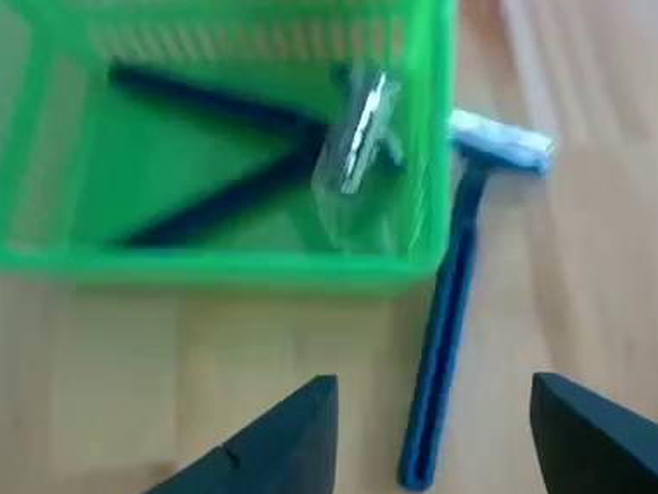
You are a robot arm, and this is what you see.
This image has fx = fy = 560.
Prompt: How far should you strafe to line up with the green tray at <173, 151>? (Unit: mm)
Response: About 93mm left, I think.

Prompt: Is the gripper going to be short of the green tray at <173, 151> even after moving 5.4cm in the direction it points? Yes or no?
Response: Yes.

